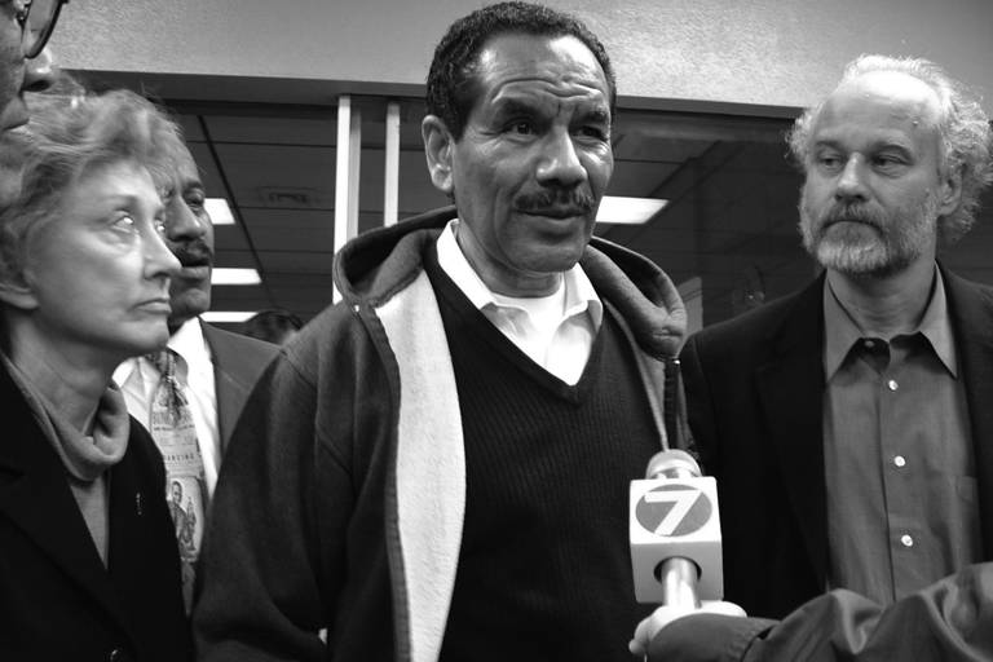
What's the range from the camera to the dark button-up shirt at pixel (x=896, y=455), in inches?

Roughly 74.2in from the viewpoint.

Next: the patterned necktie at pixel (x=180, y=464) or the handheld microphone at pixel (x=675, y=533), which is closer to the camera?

Going with the handheld microphone.

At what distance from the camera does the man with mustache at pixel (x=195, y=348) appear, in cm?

The depth is 189.9cm.

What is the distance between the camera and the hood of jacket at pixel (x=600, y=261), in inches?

71.9in or so.

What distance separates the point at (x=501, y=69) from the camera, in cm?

Estimated at 171.9cm.

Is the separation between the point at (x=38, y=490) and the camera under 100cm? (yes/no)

No

